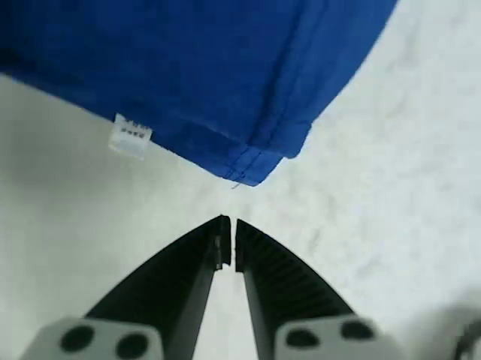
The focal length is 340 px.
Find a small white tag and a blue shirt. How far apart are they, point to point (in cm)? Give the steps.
Small white tag: pixel (129, 134), depth ~ 15.0 cm
Blue shirt: pixel (188, 67), depth ~ 13.7 cm
Gap in the image plane ~ 3.8 cm
Depth gap = 15.0 - 13.7 = 1.3 cm
Distance = sqrt(gap in the image plane**2 + depth gap**2) = sqrt(3.8**2 + 1.3**2) = 4.0 cm
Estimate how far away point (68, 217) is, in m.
0.177
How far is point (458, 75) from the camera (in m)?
0.136
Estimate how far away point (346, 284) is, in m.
0.190
